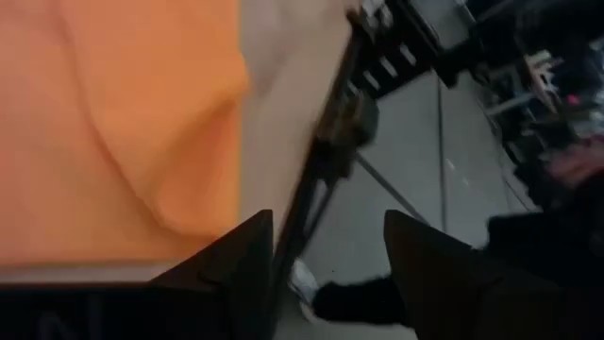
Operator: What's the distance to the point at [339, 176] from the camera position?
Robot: 24 cm
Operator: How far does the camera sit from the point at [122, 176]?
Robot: 14 cm
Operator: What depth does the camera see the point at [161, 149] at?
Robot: 14 cm
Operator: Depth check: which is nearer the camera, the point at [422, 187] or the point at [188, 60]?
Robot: the point at [188, 60]
